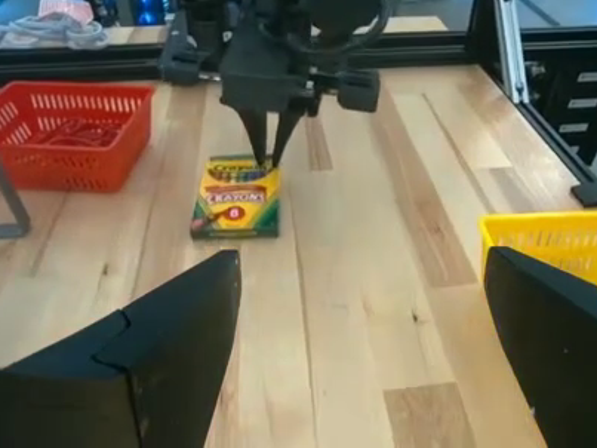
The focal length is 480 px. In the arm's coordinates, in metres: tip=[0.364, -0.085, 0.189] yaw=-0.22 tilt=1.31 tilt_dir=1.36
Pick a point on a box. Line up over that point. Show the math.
Box: pixel (236, 212)
Where the gripper would land: below the picture
Gap right in the picture: about -0.089 m
Gap up in the picture: about 0.240 m
Picture right, in the arm's axes = (cos(yaw), sin(yaw)) = (cos(-0.22), sin(-0.22)) = (0.976, -0.218)
Picture up, in the arm's axes = (-sin(yaw), cos(yaw)) = (0.218, 0.976)
Move = gap right * picture right + gap up * picture up = -0.089 * (0.976, -0.218) + 0.240 * (0.218, 0.976) = (-0.035, 0.254) m
Goal = tip + move = (0.364, -0.085) + (-0.035, 0.254) = (0.329, 0.169) m
Length of the move = sqrt((-0.035)^2 + 0.254^2) = 0.256 m
Lined up to begin with (within 0.02 m)? 0.256 >= 0.02, so no
